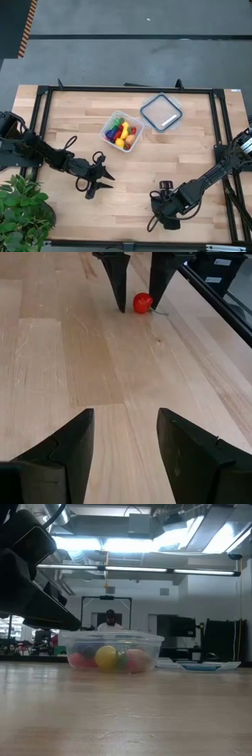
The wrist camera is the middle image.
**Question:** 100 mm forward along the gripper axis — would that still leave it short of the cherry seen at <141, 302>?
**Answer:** Yes

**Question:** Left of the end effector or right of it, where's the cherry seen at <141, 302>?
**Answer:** Right

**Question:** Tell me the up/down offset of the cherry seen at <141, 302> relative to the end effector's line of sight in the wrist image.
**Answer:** 50 mm up

